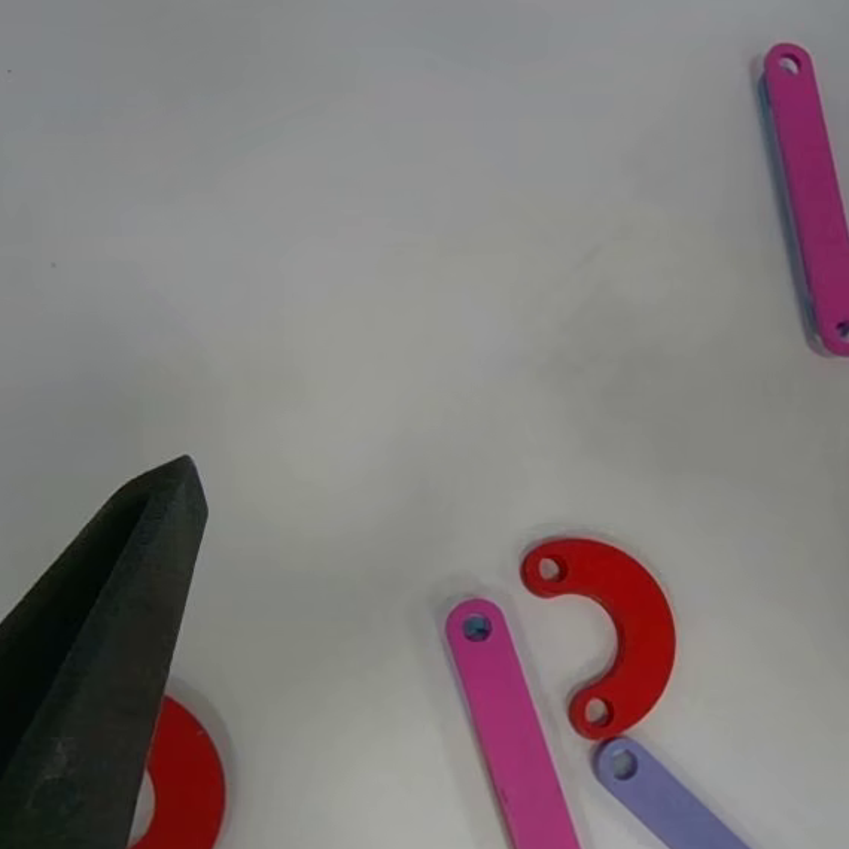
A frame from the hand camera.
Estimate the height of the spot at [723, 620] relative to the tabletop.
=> Its height is 0 millimeters.
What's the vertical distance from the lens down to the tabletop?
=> The camera is at 321 millimeters.
